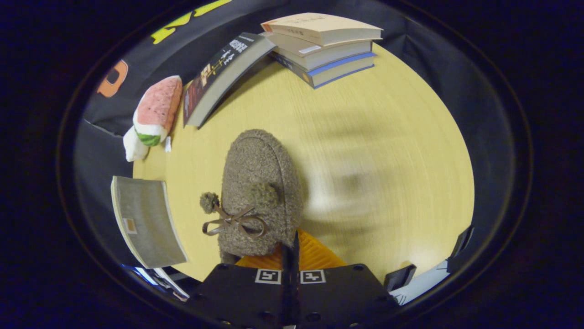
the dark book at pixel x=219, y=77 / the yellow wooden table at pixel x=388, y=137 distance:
0.312 meters
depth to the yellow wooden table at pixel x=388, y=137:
0.189 meters
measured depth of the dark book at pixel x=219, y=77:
0.191 meters
